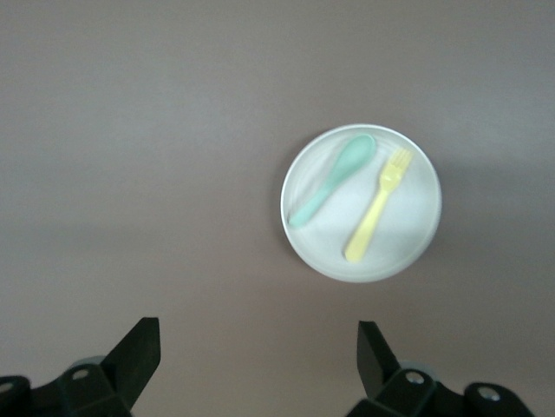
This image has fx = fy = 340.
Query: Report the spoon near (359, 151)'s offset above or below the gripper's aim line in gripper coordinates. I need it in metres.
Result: 0.115 metres up
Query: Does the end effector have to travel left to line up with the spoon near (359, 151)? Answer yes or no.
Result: no
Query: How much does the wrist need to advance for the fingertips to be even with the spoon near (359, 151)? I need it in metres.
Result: 0.266 metres
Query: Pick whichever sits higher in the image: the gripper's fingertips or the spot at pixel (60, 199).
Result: the spot at pixel (60, 199)
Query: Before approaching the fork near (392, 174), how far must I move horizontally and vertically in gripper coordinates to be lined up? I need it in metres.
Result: 0.153 metres to the right, 0.087 metres up
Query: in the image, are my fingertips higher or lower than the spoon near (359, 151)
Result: lower
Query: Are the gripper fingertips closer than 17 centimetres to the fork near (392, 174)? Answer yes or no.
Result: no
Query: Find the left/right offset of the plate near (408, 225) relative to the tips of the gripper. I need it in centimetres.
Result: 17.6 centimetres to the right
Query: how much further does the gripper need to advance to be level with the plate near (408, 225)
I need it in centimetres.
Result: 27.6 centimetres
